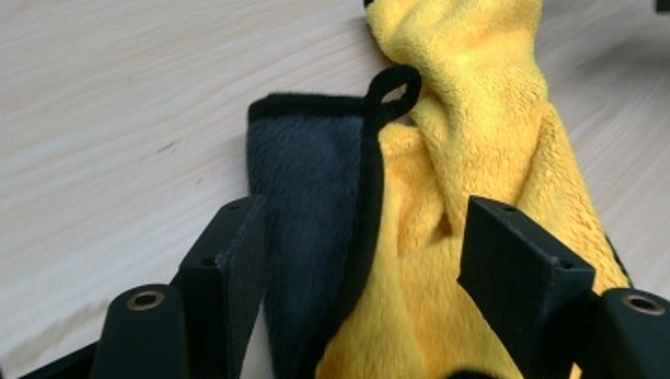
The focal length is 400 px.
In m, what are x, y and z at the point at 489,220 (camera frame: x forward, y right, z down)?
(0.091, 0.035, 0.007)

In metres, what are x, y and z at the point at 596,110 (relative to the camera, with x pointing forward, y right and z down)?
(0.252, 0.163, -0.049)

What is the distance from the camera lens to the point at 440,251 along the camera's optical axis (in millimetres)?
164

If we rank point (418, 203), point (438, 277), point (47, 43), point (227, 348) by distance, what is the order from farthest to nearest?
point (47, 43) → point (418, 203) → point (438, 277) → point (227, 348)

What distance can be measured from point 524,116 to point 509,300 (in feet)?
0.433

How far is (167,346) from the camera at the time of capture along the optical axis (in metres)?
0.056

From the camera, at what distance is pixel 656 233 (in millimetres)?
203

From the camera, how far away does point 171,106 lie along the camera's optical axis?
8.29 inches

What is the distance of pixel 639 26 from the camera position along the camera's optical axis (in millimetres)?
315

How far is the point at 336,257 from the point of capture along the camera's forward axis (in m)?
0.151

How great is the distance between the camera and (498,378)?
11.6 centimetres

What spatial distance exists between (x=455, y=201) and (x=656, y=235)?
116 mm

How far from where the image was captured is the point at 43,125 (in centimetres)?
19.4

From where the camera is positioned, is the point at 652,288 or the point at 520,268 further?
the point at 652,288

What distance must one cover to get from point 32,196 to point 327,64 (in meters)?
0.166

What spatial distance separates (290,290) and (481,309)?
75mm

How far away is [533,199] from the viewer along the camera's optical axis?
171 mm

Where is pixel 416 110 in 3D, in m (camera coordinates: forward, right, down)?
(0.203, 0.041, -0.039)

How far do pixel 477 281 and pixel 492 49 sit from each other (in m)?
0.167

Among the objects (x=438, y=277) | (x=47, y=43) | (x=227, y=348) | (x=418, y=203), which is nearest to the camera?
(x=227, y=348)

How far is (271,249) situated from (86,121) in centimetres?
12.3

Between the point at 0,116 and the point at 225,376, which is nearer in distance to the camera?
the point at 225,376

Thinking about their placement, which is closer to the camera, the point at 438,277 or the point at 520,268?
the point at 520,268
